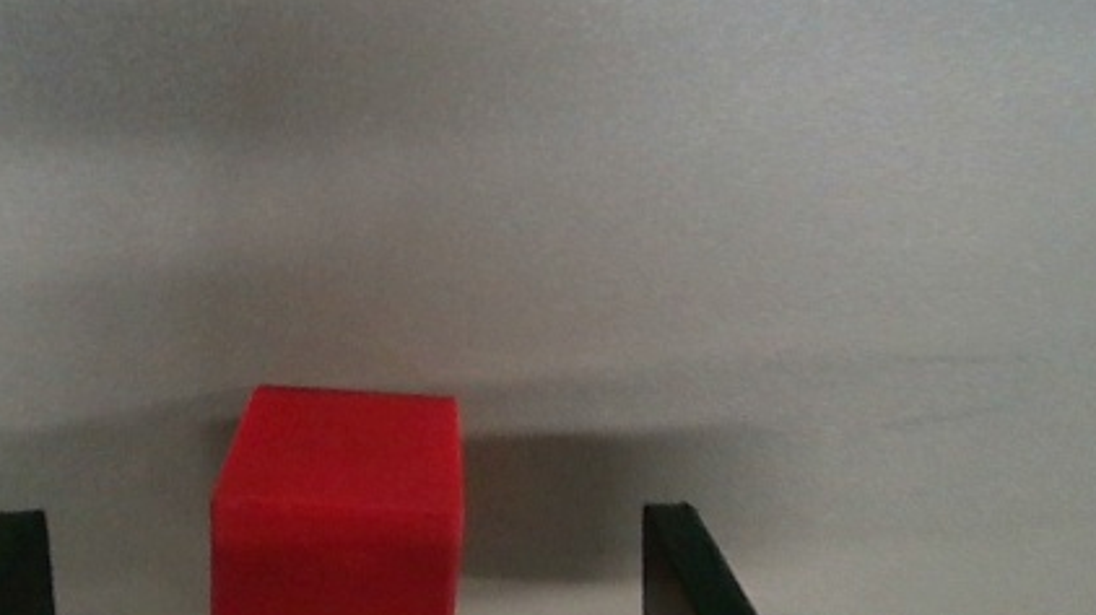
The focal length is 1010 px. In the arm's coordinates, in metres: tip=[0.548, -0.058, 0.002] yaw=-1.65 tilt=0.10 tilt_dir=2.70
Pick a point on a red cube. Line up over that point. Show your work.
Red cube: pixel (333, 548)
Where the gripper would land: (348, 525)
Gap right in the image ~ 0.001 m
Gap up in the image ~ 0.014 m, after correcting for the viewing angle (in raw pixels, the point is below the landing spot)
Image right, in the arm's axes = (cos(yaw), sin(yaw)) = (cos(-1.65), sin(-1.65)) = (-0.079, -0.997)
Image up, in the arm's axes = (-sin(yaw), cos(yaw)) = (0.997, -0.079)
Move = gap right * image right + gap up * image up = 0.001 * (-0.079, -0.997) + 0.014 * (0.997, -0.079) = (0.014, -0.002) m
Goal = tip + move = (0.548, -0.058) + (0.014, -0.002) = (0.562, -0.060) m
Distance to move = sqrt(0.014**2 + (-0.002)**2) = 0.014 m
Lined up before moving (within 0.02 m)? 0.014 < 0.02, so yes
